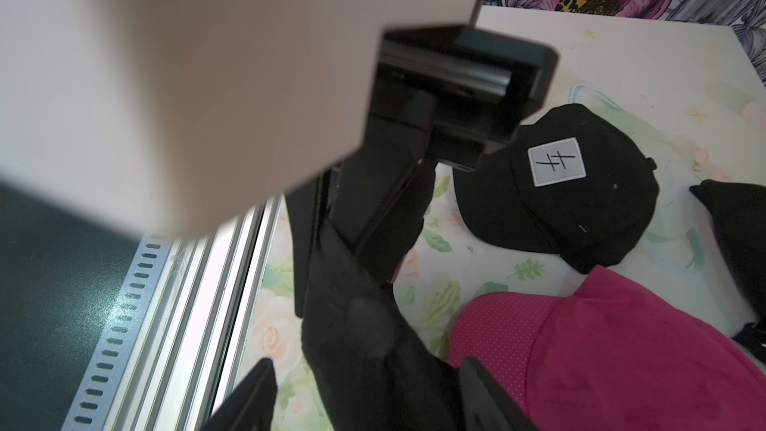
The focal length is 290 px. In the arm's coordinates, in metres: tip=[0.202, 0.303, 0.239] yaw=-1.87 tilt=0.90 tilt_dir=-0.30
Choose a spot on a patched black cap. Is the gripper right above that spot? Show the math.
Patched black cap: at (564, 187)
Spot straight below the gripper: (366, 349)
Offset right in the image ≈ 0.216 m
Offset up in the image ≈ 0.152 m
Image right, in the arm's axes = (cos(yaw), sin(yaw)) = (cos(-1.87), sin(-1.87)) = (-0.295, -0.956)
Image up, in the arm's axes = (-sin(yaw), cos(yaw)) = (0.956, -0.295)
Move = offset right × image right + offset up × image up = 0.216 × (-0.295, -0.956) + 0.152 × (0.956, -0.295) = (0.082, -0.251) m
Goal = tip + move = (0.202, 0.303) + (0.082, -0.251) = (0.284, 0.052) m
Distance to move = √(0.082² + (-0.251)²) = 0.264 m
Lined up (within 0.02 m)? 0.264 ≥ 0.02, so no
